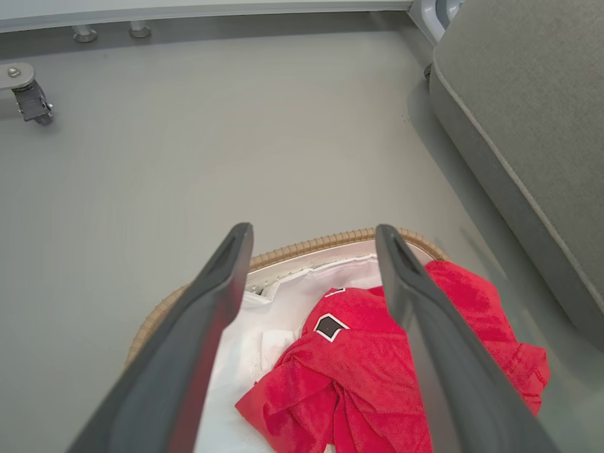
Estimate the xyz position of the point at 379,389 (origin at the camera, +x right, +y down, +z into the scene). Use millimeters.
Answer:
(71, 151, 274)

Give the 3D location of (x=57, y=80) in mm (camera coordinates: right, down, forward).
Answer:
(-448, -268, 556)

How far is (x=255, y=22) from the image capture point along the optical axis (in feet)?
2.35

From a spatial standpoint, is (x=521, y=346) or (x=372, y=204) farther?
(x=372, y=204)

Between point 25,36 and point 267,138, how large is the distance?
1.762ft

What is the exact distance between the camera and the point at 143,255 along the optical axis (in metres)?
0.43

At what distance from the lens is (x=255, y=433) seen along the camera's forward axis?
0.29m

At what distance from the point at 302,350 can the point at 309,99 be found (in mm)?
498

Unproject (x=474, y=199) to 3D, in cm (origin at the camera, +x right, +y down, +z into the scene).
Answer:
(32.1, -5.0, 56.4)

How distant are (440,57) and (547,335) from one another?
1.596ft

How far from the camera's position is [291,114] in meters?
0.60

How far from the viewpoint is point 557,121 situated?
366 millimetres

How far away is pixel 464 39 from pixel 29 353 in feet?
2.42

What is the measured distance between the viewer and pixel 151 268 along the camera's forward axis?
427mm

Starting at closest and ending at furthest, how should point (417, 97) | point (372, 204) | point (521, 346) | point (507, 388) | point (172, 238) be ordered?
point (507, 388) < point (521, 346) < point (172, 238) < point (372, 204) < point (417, 97)

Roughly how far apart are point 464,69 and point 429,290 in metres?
0.51

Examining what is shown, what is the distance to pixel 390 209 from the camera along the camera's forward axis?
0.53 m

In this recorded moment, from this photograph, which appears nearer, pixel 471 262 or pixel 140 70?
pixel 471 262

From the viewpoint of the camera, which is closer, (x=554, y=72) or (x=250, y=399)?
(x=250, y=399)

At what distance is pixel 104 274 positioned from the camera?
0.41 m

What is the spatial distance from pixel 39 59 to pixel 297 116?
0.51m

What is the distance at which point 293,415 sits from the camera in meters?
0.28

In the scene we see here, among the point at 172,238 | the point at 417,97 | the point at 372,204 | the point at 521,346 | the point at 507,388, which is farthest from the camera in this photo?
the point at 417,97
